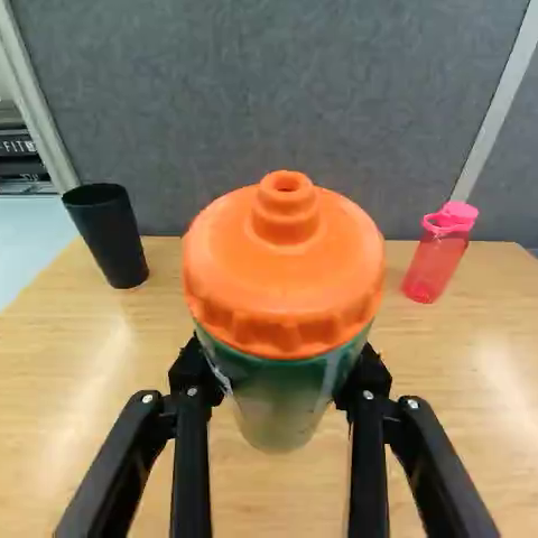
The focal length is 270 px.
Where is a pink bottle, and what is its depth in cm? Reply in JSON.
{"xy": [444, 241], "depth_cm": 39.2}
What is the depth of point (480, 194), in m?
0.598
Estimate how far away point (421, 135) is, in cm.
51.8
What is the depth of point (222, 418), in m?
0.312
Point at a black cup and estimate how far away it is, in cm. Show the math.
Position in the image: (98, 207)
Edge pixels: (88, 246), (135, 220)
Apparent size = sqrt((135 - 88)^2 + (246 - 220)^2) = 54 px
Real size: about 7.9 cm
Distance from the camera = focal length * real size / apparent size = 270 * 7.9 / 54 = 39.5 cm
